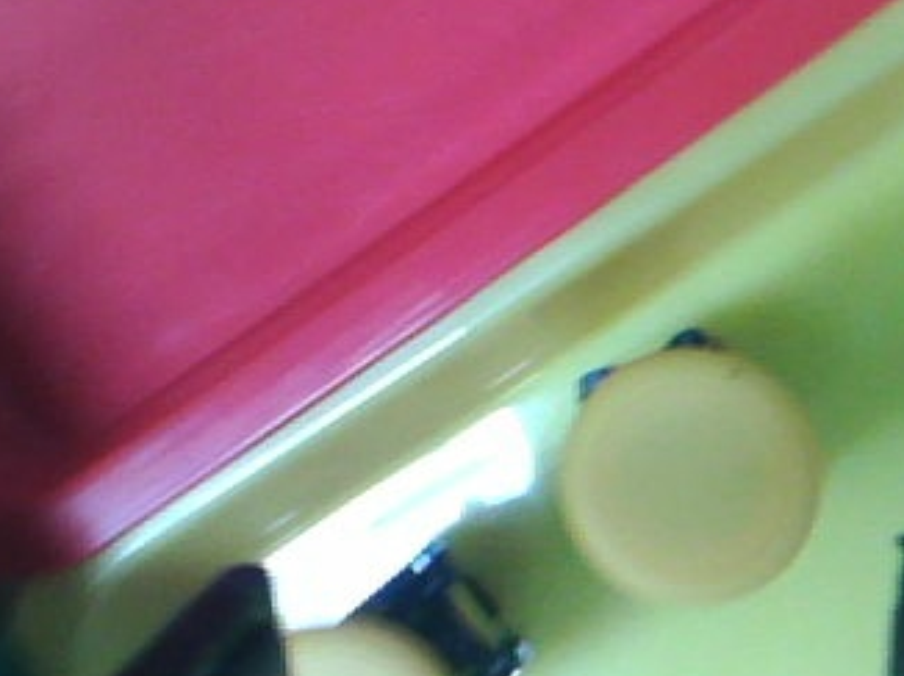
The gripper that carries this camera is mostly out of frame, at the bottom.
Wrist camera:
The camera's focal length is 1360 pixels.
left/right distance from the fingertips to the yellow button @ (x=689, y=486)
Measure in mm.
13 mm to the right.

How far are the gripper fingertips from the red tray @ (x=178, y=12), in mm?
Approx. 214 mm.

Robot self-check: advance 200 mm in gripper direction; still short of the yellow button @ (x=689, y=486)? Answer yes or no.
No.

